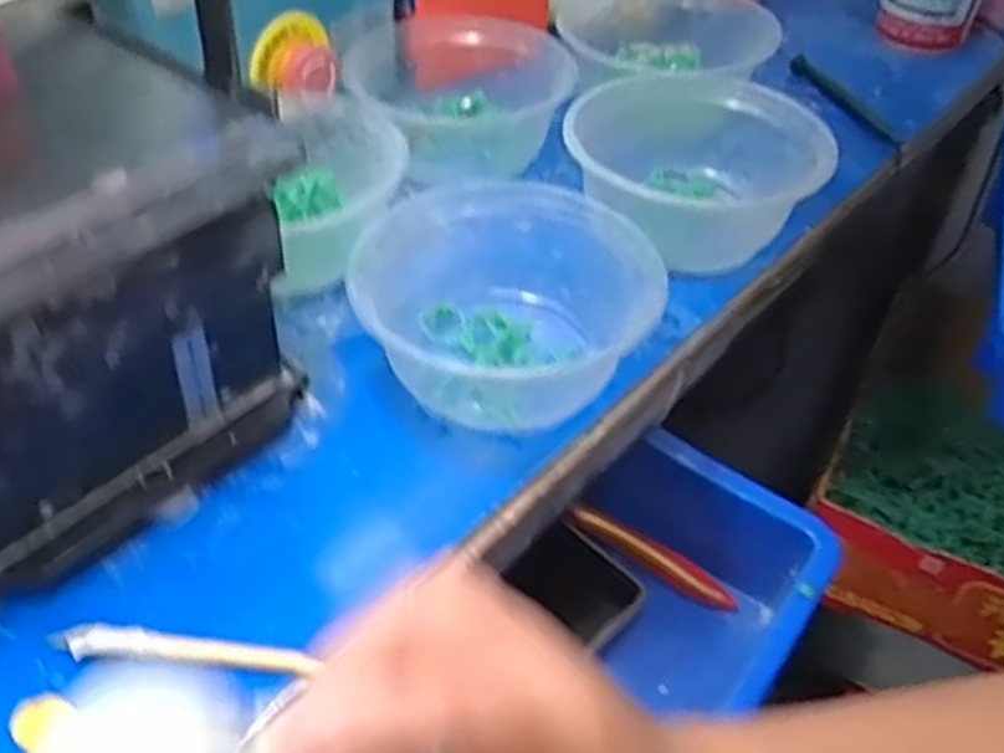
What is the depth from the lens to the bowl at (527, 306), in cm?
43.6
